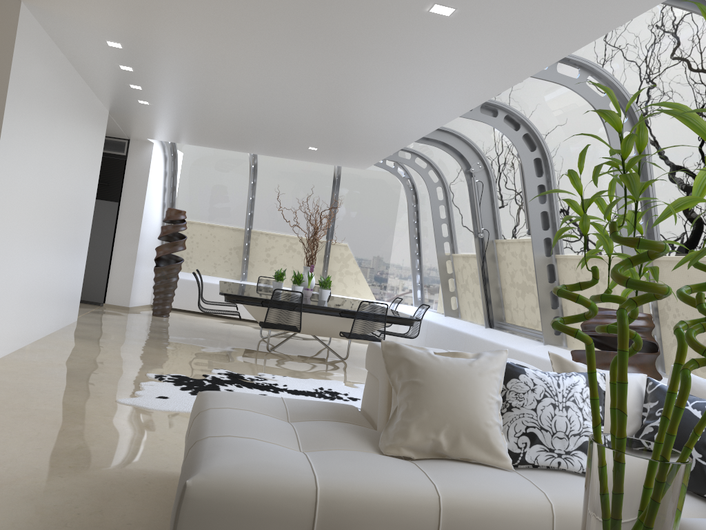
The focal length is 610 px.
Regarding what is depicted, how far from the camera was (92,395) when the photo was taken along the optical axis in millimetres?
4659

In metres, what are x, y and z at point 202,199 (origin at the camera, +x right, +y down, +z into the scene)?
(-2.86, -1.25, 11.59)

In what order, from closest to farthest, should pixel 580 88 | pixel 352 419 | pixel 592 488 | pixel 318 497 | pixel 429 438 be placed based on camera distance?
pixel 592 488 → pixel 318 497 → pixel 429 438 → pixel 352 419 → pixel 580 88

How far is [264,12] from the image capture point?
422 cm

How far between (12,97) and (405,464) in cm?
426

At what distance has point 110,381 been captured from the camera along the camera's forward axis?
17.0 ft

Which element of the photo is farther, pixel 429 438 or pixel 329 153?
pixel 329 153

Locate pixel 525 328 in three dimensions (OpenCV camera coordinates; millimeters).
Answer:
(2139, 785, 7604)

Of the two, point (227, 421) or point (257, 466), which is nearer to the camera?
point (257, 466)

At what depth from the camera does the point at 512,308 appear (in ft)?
26.3

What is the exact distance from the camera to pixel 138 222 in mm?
10481

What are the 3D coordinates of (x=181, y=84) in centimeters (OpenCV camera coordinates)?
(-180, -190, 643)

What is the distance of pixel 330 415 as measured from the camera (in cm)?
311

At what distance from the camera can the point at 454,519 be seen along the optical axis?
2.22 meters

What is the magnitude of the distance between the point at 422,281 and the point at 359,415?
8.50 meters

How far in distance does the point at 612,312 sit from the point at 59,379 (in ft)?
14.3

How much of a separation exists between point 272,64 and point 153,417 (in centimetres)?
308

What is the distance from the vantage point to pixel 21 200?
538 cm

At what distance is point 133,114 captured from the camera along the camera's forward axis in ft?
27.3

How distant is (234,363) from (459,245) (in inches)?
169

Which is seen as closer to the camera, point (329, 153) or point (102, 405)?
point (102, 405)

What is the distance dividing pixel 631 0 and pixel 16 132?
4604 millimetres

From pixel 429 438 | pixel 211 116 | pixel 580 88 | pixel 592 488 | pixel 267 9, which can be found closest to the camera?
pixel 592 488
